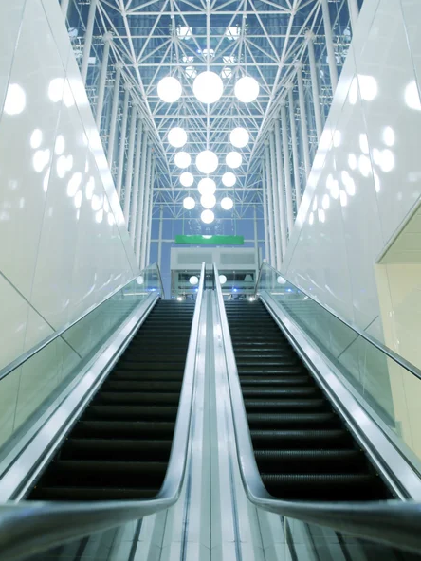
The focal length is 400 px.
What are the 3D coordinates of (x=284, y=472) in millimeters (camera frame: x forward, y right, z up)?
(3707, 682, -1761)

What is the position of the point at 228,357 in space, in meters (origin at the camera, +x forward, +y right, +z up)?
(5.39, 0.25, -1.03)

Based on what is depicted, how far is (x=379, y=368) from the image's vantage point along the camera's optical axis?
401cm

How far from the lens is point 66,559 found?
1201 millimetres

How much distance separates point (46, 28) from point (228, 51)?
502 inches

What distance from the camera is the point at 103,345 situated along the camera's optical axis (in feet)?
21.0

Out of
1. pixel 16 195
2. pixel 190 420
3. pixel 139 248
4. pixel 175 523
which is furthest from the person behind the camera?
pixel 139 248

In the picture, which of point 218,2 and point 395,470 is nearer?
point 395,470

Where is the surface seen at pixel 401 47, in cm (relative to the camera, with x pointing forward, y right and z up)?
(517, 244, 298)

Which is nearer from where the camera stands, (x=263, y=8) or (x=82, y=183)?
(x=82, y=183)

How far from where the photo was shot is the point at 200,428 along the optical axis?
4109 millimetres

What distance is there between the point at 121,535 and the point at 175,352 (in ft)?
17.0

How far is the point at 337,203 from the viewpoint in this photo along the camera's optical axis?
814cm

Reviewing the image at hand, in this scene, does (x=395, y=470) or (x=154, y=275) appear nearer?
(x=395, y=470)

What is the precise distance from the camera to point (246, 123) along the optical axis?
70.5ft

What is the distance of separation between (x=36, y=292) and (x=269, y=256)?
18.7 meters

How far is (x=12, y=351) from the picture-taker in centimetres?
448

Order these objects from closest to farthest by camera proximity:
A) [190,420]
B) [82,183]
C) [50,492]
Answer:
[50,492]
[190,420]
[82,183]

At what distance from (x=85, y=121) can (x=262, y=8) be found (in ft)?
33.1

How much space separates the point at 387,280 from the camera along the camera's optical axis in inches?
235

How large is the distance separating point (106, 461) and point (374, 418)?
249 centimetres

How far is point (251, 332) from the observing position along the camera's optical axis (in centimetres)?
800

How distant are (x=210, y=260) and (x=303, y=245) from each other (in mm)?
13936
